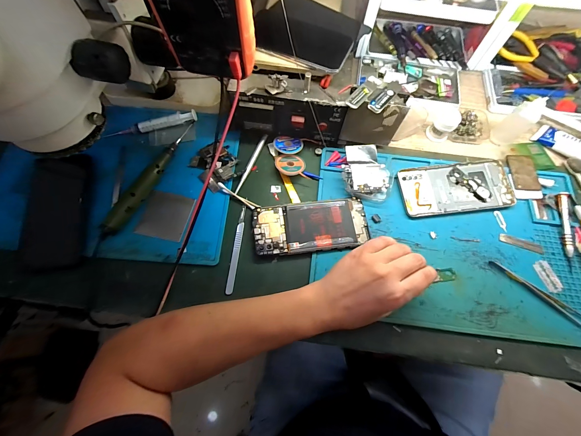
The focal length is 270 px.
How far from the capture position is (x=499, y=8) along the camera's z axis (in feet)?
1.349

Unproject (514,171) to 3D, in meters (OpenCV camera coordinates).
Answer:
(0.342, -0.071, 0.408)

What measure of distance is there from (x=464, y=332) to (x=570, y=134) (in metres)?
0.376

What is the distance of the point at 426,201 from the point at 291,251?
0.688ft

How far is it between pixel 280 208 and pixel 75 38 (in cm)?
26.5

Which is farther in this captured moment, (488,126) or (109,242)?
(488,126)

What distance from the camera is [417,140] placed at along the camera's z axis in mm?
441

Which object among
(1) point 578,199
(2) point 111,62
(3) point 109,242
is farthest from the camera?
(1) point 578,199

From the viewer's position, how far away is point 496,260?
36.1cm

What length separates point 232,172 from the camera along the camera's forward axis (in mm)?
402

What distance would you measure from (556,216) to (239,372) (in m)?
1.073

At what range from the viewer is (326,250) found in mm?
361

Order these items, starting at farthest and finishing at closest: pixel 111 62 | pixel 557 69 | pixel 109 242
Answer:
pixel 557 69 > pixel 109 242 > pixel 111 62

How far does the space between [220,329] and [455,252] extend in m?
0.320

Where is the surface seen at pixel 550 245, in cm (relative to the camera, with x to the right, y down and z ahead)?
(36.1, 3.8, 37.1)

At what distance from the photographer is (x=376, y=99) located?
0.348 m

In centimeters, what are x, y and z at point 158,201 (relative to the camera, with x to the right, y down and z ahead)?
(-18.7, -2.3, 37.6)

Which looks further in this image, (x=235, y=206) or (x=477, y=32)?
(x=477, y=32)

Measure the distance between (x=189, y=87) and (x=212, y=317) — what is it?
1.216 ft

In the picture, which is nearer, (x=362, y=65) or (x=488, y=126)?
(x=488, y=126)

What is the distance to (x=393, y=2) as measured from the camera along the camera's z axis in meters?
0.429

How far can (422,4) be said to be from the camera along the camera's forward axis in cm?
43.2

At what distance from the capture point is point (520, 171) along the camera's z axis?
0.407m
